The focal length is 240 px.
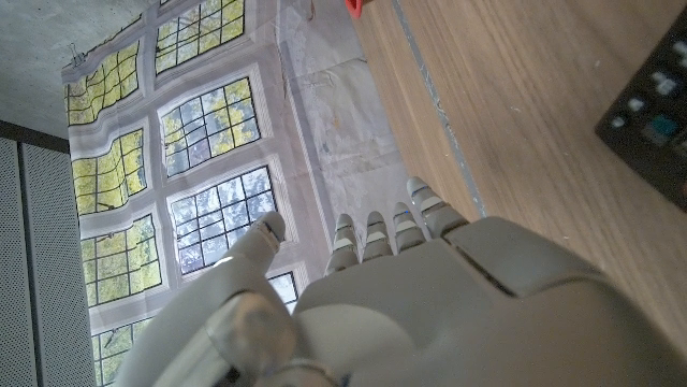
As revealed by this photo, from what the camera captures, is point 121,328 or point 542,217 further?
point 121,328

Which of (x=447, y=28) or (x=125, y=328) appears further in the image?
(x=125, y=328)

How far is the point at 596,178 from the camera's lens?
120 mm

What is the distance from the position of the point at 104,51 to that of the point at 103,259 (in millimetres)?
616

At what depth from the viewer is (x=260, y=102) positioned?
58.6cm

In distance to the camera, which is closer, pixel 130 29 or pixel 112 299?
pixel 112 299

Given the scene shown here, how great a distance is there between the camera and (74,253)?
3.604ft

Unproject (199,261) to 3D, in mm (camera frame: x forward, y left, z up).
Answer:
(558, 325, -133)

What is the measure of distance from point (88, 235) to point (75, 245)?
0.741m

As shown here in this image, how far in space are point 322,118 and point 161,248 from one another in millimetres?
492

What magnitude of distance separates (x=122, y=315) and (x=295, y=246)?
19.30 inches

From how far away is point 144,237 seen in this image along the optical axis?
1.999 ft

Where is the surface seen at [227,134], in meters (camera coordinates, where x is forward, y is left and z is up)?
(0.588, 0.274, 0.147)

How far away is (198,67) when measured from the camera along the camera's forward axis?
64.2 cm

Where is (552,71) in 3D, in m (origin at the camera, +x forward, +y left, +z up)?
(0.124, -0.111, 0.061)

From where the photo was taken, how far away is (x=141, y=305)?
59.9 cm

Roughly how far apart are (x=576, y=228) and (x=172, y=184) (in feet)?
2.389

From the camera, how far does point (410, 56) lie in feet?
0.986

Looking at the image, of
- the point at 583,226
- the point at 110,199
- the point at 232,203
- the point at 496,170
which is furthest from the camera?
the point at 110,199

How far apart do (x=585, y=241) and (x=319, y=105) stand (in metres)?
0.522

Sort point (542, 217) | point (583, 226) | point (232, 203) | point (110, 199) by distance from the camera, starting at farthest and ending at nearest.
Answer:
point (110, 199)
point (232, 203)
point (542, 217)
point (583, 226)

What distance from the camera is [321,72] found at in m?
0.582

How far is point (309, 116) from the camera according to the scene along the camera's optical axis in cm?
56.6
